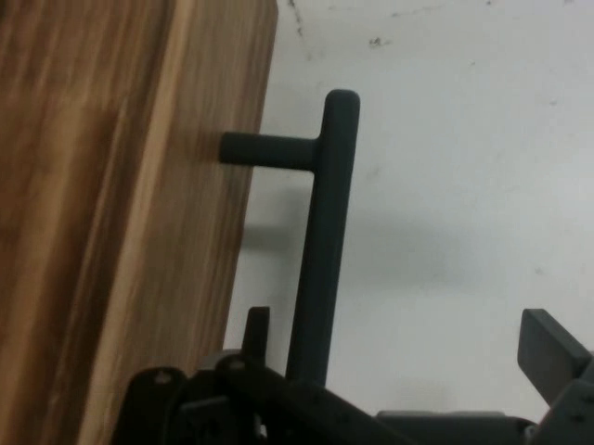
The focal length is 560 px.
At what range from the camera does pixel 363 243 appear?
0.956 ft

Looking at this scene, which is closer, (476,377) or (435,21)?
(476,377)

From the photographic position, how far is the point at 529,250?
0.910 feet

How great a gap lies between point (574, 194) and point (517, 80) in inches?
2.67

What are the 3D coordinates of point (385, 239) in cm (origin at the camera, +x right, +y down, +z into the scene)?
(4.5, 0.9, 29.0)

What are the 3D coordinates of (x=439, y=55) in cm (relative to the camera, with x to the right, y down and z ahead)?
(7.8, -9.2, 31.2)

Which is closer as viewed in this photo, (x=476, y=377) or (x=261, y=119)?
(x=476, y=377)

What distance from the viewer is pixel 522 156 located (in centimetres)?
29.1

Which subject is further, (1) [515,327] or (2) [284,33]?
(2) [284,33]

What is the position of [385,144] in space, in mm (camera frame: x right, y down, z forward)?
(48, -42, 304)

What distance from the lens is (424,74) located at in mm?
310

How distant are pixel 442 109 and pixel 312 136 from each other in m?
0.071

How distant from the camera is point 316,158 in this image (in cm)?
23.3

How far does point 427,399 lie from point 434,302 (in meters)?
0.046

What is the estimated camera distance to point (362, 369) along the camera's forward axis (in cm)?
27.4

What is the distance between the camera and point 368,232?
293mm

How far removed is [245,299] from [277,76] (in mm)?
130

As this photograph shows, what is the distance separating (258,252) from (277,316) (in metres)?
0.036

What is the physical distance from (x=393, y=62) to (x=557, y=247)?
0.131 m

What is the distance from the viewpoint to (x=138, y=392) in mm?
115

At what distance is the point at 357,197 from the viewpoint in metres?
0.298
